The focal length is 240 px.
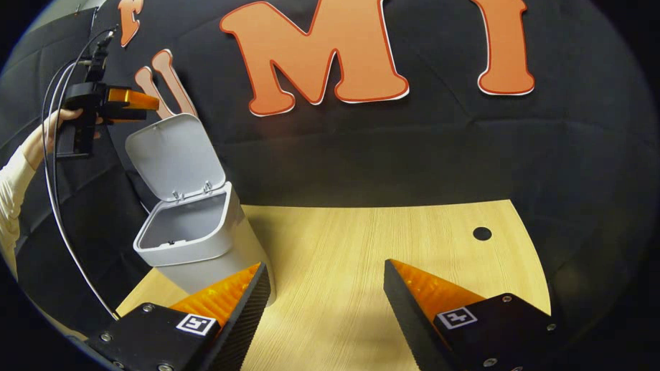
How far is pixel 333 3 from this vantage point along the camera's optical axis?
34.9 centimetres

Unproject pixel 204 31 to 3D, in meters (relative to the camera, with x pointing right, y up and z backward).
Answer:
(-0.319, 0.442, -0.400)

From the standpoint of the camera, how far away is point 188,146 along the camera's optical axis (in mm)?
443

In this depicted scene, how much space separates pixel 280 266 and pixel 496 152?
0.662m

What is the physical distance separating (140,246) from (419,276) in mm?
496

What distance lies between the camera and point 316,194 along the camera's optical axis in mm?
715

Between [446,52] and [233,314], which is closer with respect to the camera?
[233,314]

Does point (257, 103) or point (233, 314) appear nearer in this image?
point (233, 314)

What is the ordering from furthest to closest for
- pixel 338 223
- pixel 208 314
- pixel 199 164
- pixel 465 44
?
pixel 338 223 > pixel 199 164 > pixel 465 44 > pixel 208 314

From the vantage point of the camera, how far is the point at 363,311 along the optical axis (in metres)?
0.420

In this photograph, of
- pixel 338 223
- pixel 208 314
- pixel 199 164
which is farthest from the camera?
pixel 338 223

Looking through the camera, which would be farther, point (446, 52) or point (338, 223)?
point (338, 223)

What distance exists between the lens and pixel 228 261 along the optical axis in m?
0.386

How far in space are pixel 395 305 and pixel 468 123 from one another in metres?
0.520

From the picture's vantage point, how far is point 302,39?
0.418 metres

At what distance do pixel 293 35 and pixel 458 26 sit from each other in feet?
1.216

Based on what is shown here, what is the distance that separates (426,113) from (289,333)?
0.630m

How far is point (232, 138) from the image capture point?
61.0cm

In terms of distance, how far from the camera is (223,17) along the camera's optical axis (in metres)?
0.372

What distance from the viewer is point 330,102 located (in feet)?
1.683

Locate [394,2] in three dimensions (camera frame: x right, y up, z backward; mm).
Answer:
(143, 420, -317)

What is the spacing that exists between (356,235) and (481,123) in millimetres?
463

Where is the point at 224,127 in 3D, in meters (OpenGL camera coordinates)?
(-0.300, 0.185, -0.591)
